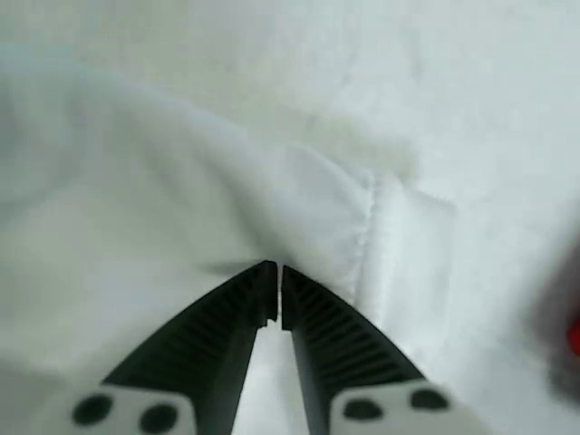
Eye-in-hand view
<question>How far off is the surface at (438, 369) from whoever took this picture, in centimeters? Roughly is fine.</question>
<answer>15 centimeters</answer>
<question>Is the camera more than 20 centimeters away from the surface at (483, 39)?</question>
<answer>no</answer>
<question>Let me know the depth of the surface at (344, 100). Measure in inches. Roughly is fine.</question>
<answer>5 inches</answer>
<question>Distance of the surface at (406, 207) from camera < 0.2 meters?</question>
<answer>yes</answer>
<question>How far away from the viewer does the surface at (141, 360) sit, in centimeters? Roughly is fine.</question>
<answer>9 centimeters</answer>
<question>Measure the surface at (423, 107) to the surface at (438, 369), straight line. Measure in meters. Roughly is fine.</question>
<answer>0.09 meters</answer>
